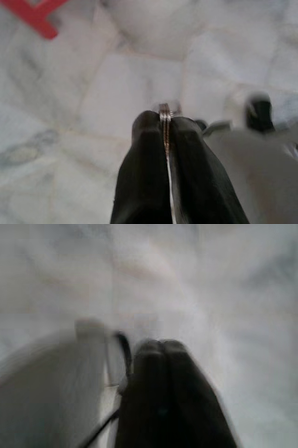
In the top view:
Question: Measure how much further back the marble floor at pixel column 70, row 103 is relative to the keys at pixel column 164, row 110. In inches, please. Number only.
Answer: 22.0

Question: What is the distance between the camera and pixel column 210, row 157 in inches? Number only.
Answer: 2.5

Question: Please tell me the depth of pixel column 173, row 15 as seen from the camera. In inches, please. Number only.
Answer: 24.2

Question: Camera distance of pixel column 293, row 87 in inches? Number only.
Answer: 23.8

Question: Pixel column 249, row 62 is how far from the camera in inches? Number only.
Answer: 23.9

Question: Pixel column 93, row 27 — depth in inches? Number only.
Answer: 25.0

